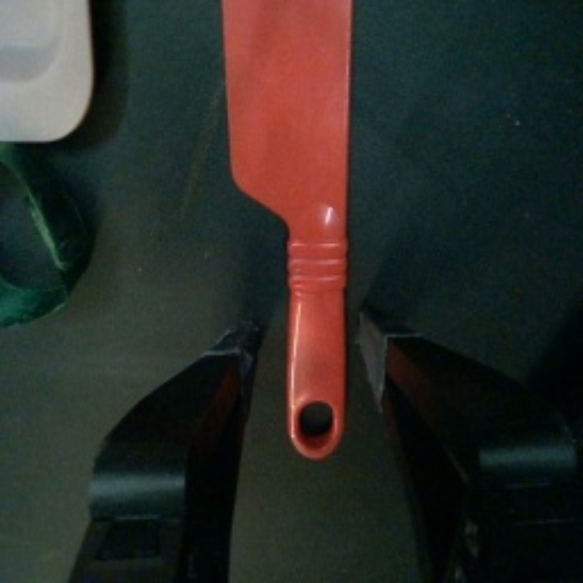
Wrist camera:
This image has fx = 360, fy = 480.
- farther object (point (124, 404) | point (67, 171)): Point (124, 404).
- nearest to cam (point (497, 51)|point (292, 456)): Point (497, 51).
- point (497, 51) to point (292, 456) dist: 0.134 meters.
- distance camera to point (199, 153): 0.117 meters.
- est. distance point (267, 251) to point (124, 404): 0.079 meters.
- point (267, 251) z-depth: 0.127 meters.
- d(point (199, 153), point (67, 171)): 0.044 meters.
